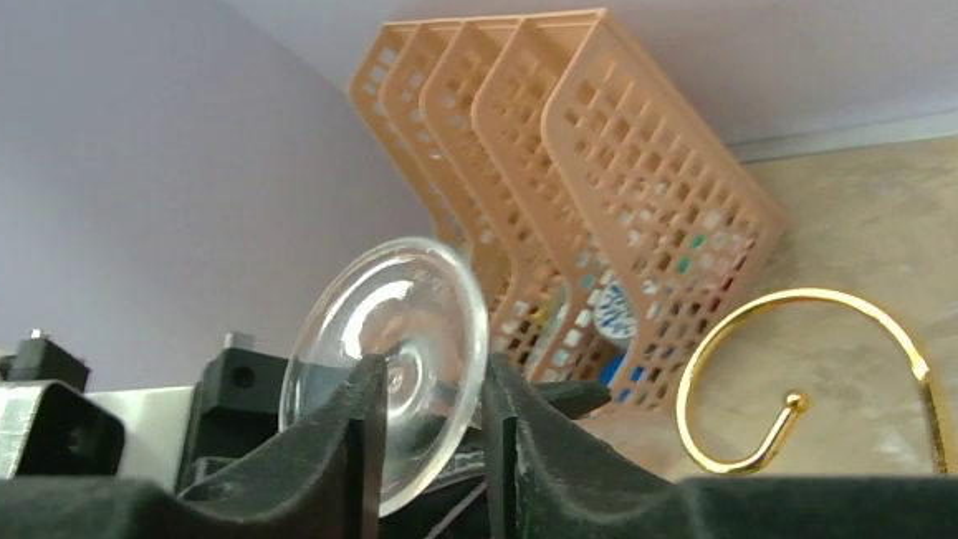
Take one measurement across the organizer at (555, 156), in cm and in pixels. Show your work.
Physical span ≈ 36.9 cm
Edges: (415, 22), (694, 345)
Span in the image = √((694 − 415)² + (345 − 22)²) = 427 px
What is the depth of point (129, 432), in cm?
20.6
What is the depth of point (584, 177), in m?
0.421
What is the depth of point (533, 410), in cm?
10.5
